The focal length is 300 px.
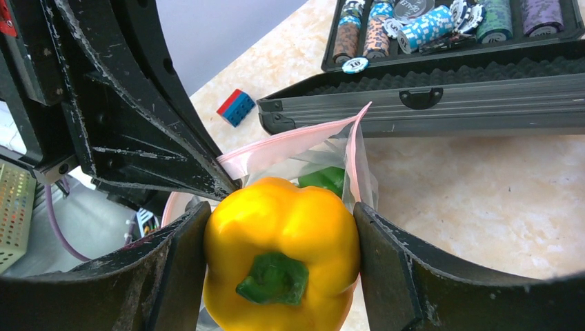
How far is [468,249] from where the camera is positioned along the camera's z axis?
0.339m

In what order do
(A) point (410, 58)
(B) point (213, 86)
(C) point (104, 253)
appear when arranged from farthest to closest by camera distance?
(B) point (213, 86) → (C) point (104, 253) → (A) point (410, 58)

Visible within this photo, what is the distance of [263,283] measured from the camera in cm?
11.5

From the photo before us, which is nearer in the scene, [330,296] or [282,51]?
[330,296]

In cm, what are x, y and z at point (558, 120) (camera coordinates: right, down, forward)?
(19.4, -3.4, 21.5)

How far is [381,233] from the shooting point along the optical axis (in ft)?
0.337

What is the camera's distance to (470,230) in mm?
347

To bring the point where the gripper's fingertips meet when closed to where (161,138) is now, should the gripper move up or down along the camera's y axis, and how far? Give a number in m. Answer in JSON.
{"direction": "up", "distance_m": 0.036}

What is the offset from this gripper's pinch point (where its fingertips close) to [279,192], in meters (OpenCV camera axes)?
(-0.001, -0.010, -0.026)

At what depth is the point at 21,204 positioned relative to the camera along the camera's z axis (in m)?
0.727

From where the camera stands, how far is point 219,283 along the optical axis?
0.390 feet

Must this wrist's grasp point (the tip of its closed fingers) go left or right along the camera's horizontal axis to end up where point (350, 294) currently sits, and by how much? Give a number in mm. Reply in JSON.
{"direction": "right", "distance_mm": 28}

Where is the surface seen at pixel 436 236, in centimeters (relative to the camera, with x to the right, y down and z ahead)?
(17.4, 8.3, 35.9)

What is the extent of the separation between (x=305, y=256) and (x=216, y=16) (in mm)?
753

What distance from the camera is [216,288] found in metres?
0.120

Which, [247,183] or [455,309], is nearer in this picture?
[455,309]

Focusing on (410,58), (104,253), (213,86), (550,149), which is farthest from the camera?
(213,86)

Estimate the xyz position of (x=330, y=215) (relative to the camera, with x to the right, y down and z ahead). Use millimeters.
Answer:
(15, 19, 117)

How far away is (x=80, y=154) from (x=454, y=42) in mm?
454

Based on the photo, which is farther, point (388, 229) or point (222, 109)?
point (222, 109)

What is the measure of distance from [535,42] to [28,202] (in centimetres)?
106.9

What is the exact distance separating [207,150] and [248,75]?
0.531m

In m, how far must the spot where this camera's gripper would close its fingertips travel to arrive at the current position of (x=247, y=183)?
0.035

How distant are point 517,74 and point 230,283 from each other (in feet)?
1.289

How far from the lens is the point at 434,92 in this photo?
241mm

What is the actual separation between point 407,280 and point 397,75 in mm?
394

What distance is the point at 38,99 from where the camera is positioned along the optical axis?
5.17 inches
